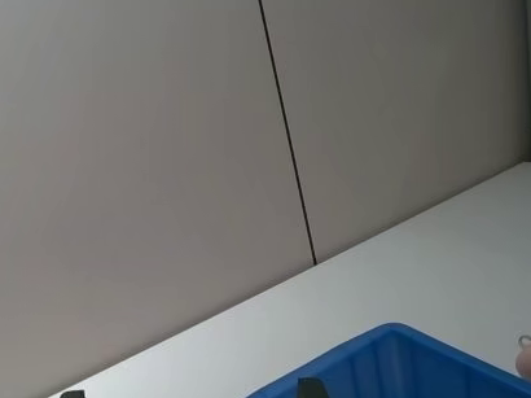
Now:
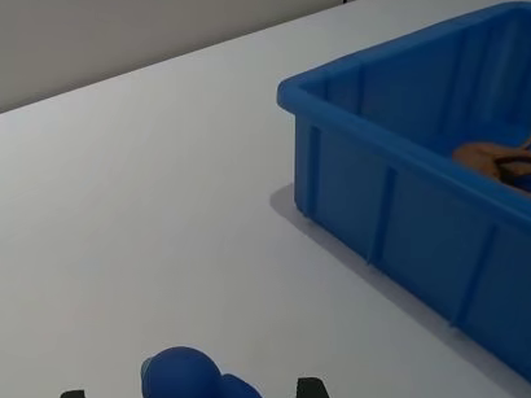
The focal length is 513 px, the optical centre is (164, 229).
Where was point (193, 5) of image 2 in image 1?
[184, 294]
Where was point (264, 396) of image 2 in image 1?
out of view
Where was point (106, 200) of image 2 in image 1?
out of view
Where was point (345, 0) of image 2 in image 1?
[315, 262]
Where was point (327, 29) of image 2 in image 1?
[296, 297]
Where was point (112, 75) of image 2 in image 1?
[124, 358]
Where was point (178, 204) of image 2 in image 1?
out of view
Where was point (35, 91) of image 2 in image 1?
[64, 381]
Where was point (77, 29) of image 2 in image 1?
[93, 331]
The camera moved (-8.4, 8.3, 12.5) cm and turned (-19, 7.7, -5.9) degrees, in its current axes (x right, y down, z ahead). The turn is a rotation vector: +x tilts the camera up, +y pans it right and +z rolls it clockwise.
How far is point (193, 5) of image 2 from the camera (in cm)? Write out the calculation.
Same point in image 1: (184, 294)
Lens distortion: small
Without the rotation = (184, 294) rotated by (19, -7.7, 5.9) degrees = (116, 120)
Disparity in y = 120 - 5 = 115 px
Pixels from centre = 120 - 229 = -109 px
Depth = (focal length * move down - pixels from centre * move ahead) / disparity = (513 * 8.3 - (-109) * 12.5) / 115 = (4257.9 - (-1362.5)) / 115 = 5620.4 / 115 = 48.9 cm
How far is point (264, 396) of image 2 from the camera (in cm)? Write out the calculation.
Same point in image 1: out of view, so can't triangulate
Estimated depth ≈ 19.8 cm
